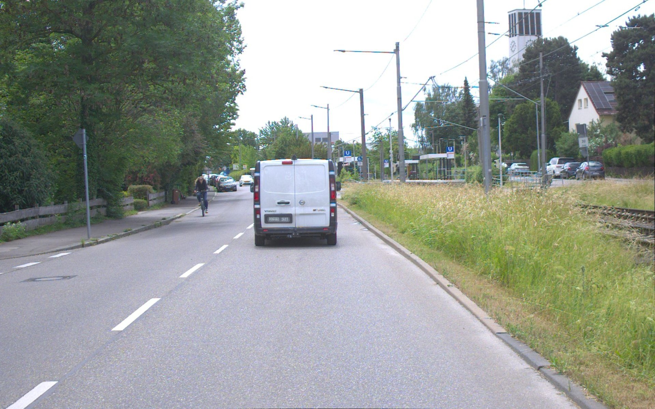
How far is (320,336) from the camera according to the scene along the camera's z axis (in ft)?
36.6

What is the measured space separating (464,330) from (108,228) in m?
26.4

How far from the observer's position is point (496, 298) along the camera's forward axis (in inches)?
531

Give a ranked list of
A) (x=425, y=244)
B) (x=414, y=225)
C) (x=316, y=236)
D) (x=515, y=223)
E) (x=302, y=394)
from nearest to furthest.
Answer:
(x=302, y=394)
(x=515, y=223)
(x=425, y=244)
(x=316, y=236)
(x=414, y=225)

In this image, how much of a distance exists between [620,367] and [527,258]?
5410mm

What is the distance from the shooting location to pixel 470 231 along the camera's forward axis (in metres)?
18.6

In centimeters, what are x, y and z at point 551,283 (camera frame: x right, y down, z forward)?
(253, 92, 1308)

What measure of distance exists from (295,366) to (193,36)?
31695 millimetres

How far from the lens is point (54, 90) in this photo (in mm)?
40377

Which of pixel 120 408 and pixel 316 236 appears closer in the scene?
pixel 120 408

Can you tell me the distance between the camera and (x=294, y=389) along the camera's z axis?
8.41 m

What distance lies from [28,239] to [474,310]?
65.4 feet

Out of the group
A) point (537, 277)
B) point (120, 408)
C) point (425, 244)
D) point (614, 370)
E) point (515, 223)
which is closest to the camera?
point (120, 408)

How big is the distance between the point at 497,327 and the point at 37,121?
117 feet

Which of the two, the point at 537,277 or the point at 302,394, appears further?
the point at 537,277

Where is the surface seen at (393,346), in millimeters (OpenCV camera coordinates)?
(607, 1299, 10425)

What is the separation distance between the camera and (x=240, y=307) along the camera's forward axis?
13566 mm

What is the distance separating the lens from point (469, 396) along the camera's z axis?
816 cm

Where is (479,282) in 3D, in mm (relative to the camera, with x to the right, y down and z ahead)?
(2006, 1058, 15184)

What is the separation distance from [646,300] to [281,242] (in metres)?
15.8

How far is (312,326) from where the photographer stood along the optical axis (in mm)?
11823

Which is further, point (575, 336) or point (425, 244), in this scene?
point (425, 244)

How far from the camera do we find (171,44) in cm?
3979
